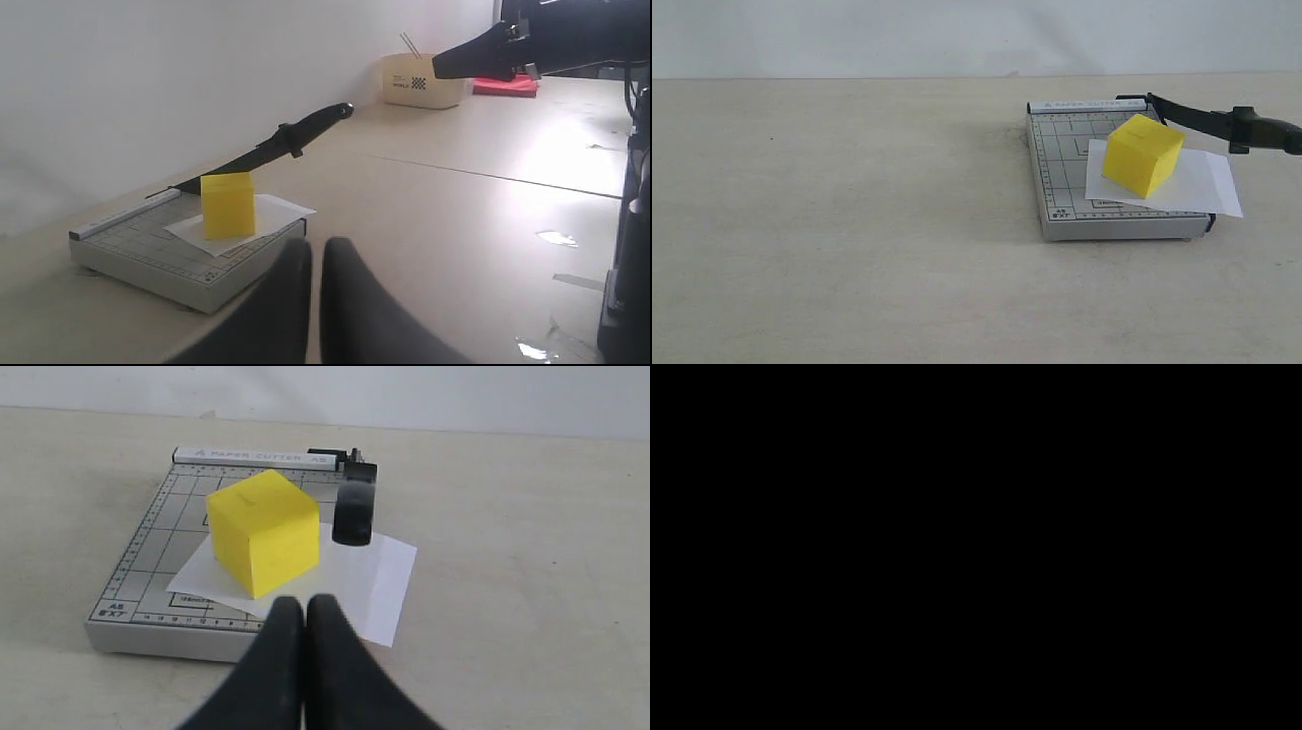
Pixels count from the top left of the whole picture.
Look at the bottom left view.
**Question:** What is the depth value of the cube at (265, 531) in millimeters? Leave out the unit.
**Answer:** 391

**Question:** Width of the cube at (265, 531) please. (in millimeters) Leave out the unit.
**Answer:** 94

